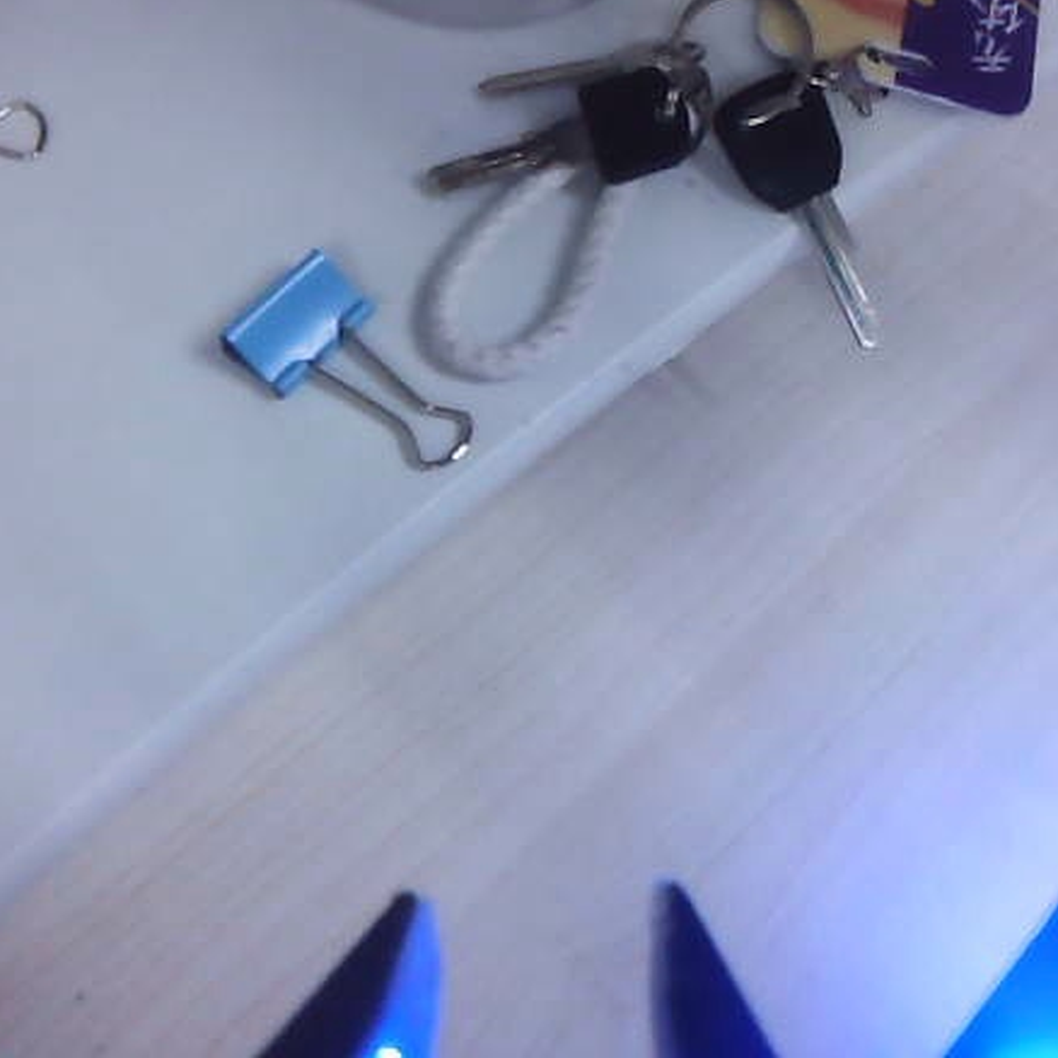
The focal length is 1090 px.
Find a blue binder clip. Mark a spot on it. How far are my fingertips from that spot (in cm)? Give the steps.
Where the fingertips would meet: pixel (546, 920), depth ≈ 9.5 cm
Blue binder clip: pixel (312, 315), depth ≈ 21.0 cm
Ahead = object depth - fingertip depth = 21.0 - 9.5 = 11.5 cm
Right of the fingertips ≈ -5.6 cm
Down from the fingertips ≈ -7.0 cm
Total distance = √(ahead² + right² + down²) = √(11.5² + (-5.6)² + (-7.0)²) = 14.6 cm
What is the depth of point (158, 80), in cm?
23.1
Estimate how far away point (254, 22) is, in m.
0.240
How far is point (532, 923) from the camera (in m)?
0.241
